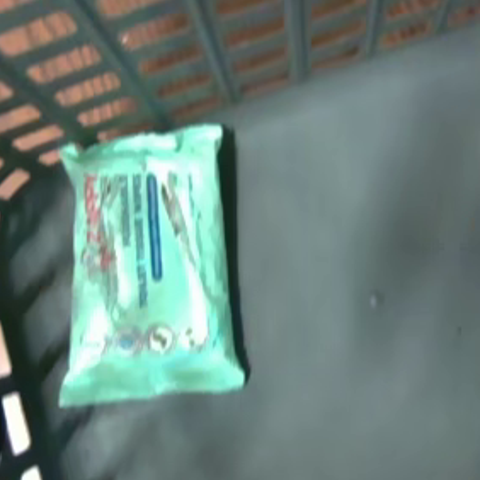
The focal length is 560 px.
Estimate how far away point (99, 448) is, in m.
0.276
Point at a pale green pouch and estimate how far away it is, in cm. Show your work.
Location: (152, 339)
Endpoints: (129, 137), (152, 395)
Span in the image = √((152 − 129)² + (395 − 137)²) = 259 px
True span ≈ 12.5 cm
Depth = focal length × true span / span in the image = 560 × 12.5 / 259 = 27.0 cm
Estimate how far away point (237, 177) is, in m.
0.288
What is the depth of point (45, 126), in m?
0.242
